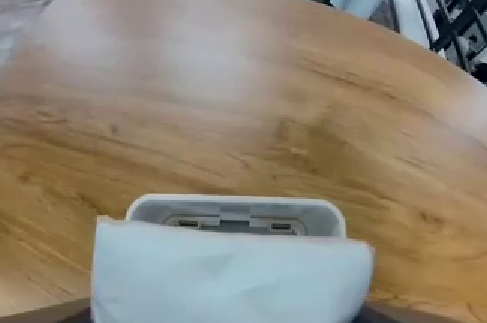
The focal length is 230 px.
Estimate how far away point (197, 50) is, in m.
0.24
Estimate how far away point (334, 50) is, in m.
0.24
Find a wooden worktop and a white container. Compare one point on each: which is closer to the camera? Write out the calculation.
Wooden worktop: pixel (252, 84), depth ≈ 22.5 cm
White container: pixel (233, 211), depth ≈ 12.0 cm
Comparison: 12.0 < 22.5
Answer: white container
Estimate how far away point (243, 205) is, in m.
0.12
